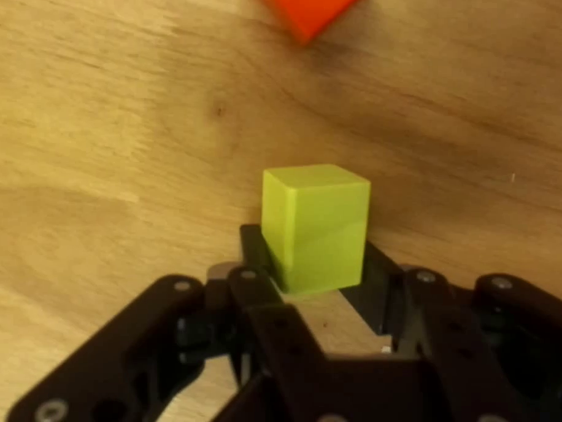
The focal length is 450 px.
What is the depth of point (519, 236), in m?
0.160
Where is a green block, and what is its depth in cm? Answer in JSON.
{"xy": [315, 195], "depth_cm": 13.5}
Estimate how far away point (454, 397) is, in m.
0.074
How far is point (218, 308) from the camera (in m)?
0.119
